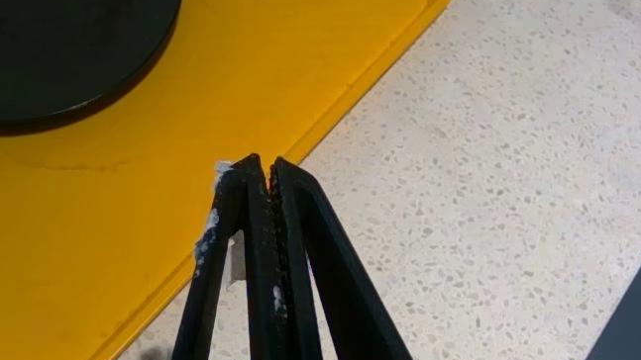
The photo places the spot at pixel (24, 151) at a depth of 339 millimeters.
From the lens, the spot at pixel (480, 174) is about 381 millimeters away.
Checking the spot at pixel (53, 242) against the spot at pixel (88, 60), the farther from the camera turns out to be the spot at pixel (88, 60).
Measured from the camera, the closer of the spot at pixel (267, 33) and the spot at pixel (442, 252) is the spot at pixel (442, 252).
The spot at pixel (24, 151) and the spot at pixel (480, 174) sit about 256 millimeters from each other.
The spot at pixel (440, 315) lies at roughly 333 millimeters from the camera.
